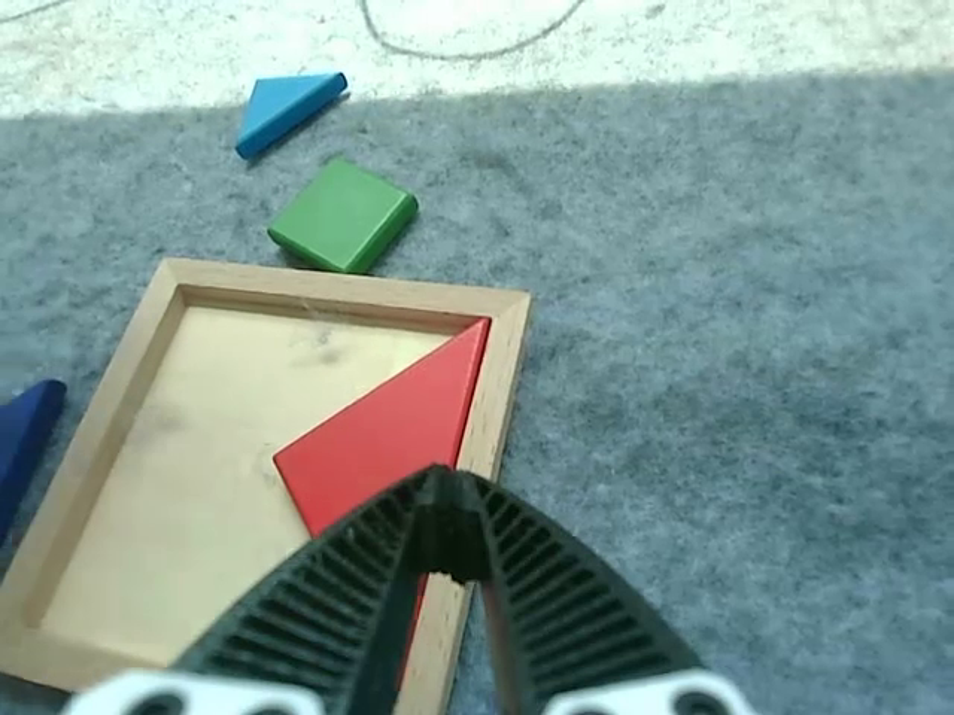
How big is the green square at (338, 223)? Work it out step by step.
Actual size ≈ 3.6 cm
Opposite edges: (307, 261), (378, 177)
Apparent size = sqrt((378 - 307)^2 + (261 - 177)^2) = 110 px
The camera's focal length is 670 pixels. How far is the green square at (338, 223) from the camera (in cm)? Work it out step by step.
Depth = focal length * actual size / apparent size = 670 * 3.6 / 110 = 21.9 cm
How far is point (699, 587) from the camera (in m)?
0.154
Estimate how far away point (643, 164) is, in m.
0.213
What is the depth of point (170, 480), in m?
0.185
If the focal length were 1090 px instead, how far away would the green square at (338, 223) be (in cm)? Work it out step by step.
Depth = focal length * actual size / apparent size = 1090 * 3.6 / 110 = 35.7 cm
